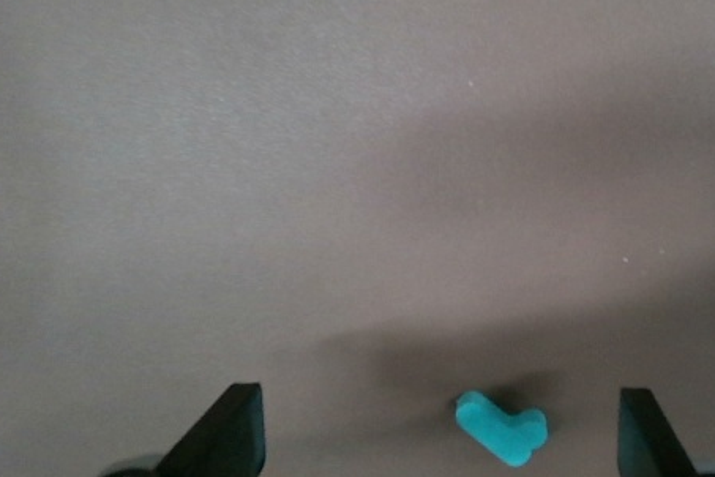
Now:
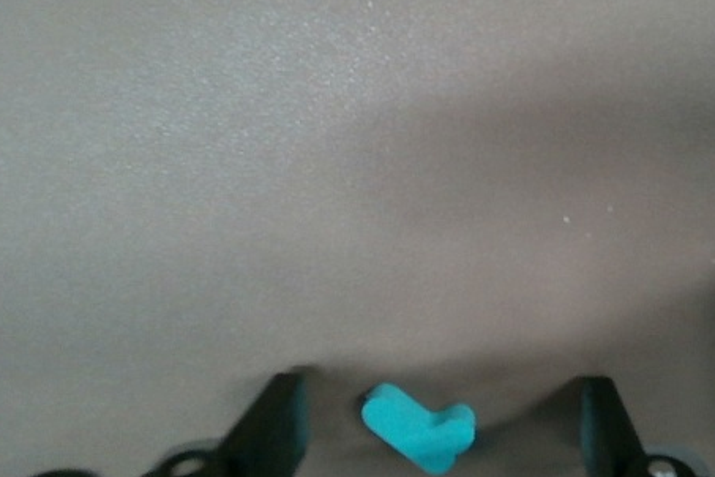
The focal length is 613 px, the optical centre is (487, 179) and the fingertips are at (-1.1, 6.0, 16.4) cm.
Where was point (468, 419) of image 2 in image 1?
[541, 421]
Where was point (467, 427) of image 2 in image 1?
[541, 427]
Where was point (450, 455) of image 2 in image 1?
[527, 450]
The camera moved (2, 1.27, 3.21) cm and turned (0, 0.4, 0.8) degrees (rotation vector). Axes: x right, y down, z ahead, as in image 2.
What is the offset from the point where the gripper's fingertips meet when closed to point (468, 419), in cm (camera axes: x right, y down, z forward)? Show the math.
In image 1: (541, 421)
Lens distortion: small
Without the rotation = (541, 421) rotated by (0, -0.4, -0.8) degrees = (540, 420)
Parallax in x = 540 - 468 = 72 px
Pixels from centre = 540 - 487 = 53 px
Depth = (focal length · move right - pixels from centre · move ahead) / parallax = (613 · 2 - 53 · 3.21) / 72 = (1226 - 170.13) / 72 = 1055.87 / 72 = 14.7 cm
Right of the camera = (x - centre x) · depth / focal length = (468 - 487) · 14.7 / 613 = -0.5 cm
Down from the camera = (y - centre y) · depth / focal length = (419 - 179) · 14.7 / 613 = 5.8 cm
From the fingertips = (right, down, depth) - fingertips = (-0.5, 5.8, 14.7) - (-1.1, 6.0, 16.4) = (0.6, -0.2, -1.7) cm
Would closing now pinch that exact spot? yes
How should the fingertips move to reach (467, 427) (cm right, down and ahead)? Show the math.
In image 1: (541, 427)
Lens distortion: small
Without the rotation = (541, 427) rotated by (0, -0.4, -0.8) degrees = (540, 426)
Parallax in x = 540 - 467 = 73 px
Pixels from centre = 540 - 487 = 53 px
Depth = (focal length · move right - pixels from centre · move ahead) / parallax = (613 · 2 - 53 · 3.21) / 73 = (1226 - 170.13) / 73 = 1055.87 / 73 = 14.5 cm
Right of the camera = (x - centre x) · depth / focal length = (467 - 487) · 14.5 / 613 = -0.5 cm
Down from the camera = (y - centre y) · depth / focal length = (427 - 179) · 14.5 / 613 = 5.9 cm
From the fingertips = (right, down, depth) - fingertips = (-0.5, 5.9, 14.5) - (-1.1, 6.0, 16.4) = (0.6, -0.1, -1.9) cm
Would closing now pinch that exact spot? yes
